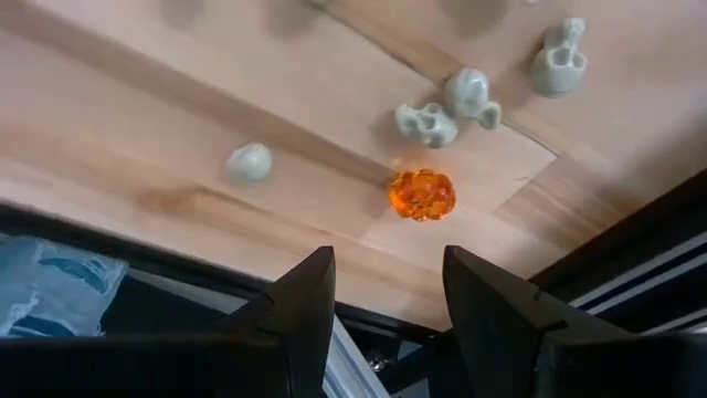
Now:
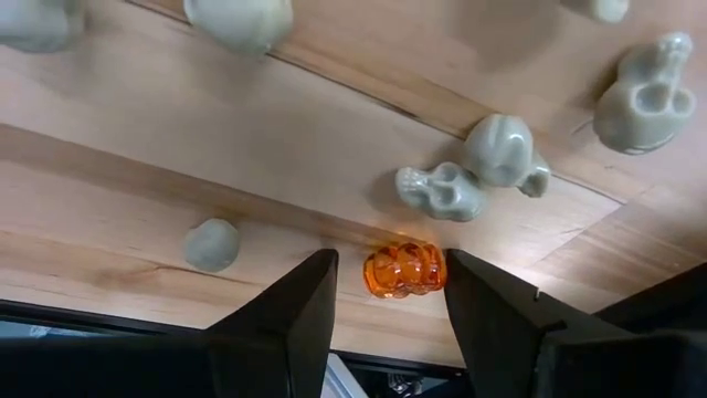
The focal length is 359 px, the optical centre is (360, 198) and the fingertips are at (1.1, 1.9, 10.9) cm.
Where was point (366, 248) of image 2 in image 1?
[366, 181]
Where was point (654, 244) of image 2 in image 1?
[591, 202]
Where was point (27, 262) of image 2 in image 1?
[88, 173]
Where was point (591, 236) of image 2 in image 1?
[539, 186]
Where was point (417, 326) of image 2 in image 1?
[403, 276]
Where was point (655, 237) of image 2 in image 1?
[591, 195]
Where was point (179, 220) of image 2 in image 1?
[227, 141]
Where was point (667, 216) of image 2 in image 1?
[593, 172]
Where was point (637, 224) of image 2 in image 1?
[575, 180]
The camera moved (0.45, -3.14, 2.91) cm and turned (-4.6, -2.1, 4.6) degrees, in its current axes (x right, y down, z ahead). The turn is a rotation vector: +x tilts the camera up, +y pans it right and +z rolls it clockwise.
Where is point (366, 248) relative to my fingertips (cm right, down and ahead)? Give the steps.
In image 1: (366, 181)
Lens distortion: small
Corrected for the turn = (366, 181) rotated by (4.6, 2.1, -4.6) degrees = (377, 151)
Shift in y = 151 - 248 = -97 px
Pixels from centre = 151 - 198 = -47 px
Depth = (focal length * move down - pixels from centre * move ahead) / shift = (359 * (-3.14) - (-47) * 2.91) / (-97) = (-1127.26 - (-136.77)) / (-97) = -990.49 / (-97) = 10.2 cm
Right of the camera = (x - centre x) * depth / focal length = (366 - 360) * 10.2 / 359 = 0.2 cm
Down from the camera = (y - centre y) * depth / focal length = (248 - 198) * 10.2 / 359 = 1.4 cm
Offset = (right, down, depth) - fingertips = (0.2, 1.4, 10.2) - (1.1, 1.9, 10.9) = (-0.9, -0.5, -0.7) cm
Would closing now pinch that exact spot? yes
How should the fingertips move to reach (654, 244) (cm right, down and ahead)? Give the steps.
In image 1: (591, 202)
Lens distortion: small
Corrected for the turn = (591, 202) rotated by (4.6, 2.1, -4.6) degrees = (610, 153)
Shift in y = 153 - 244 = -91 px
Pixels from centre = 153 - 198 = -45 px
Depth = (focal length * move down - pixels from centre * move ahead) / shift = (359 * (-3.14) - (-45) * 2.91) / (-91) = (-1127.26 - (-130.95)) / (-91) = -996.31 / (-91) = 10.9 cm
Right of the camera ~ 9.1 cm
Down from the camera ~ 1.4 cm
Offset = (right, down, depth) - fingertips = (9.1, 1.4, 10.9) - (1.1, 1.9, 10.9) = (8.0, -0.5, 0.0) cm
Would closing now pinch that exact spot? no
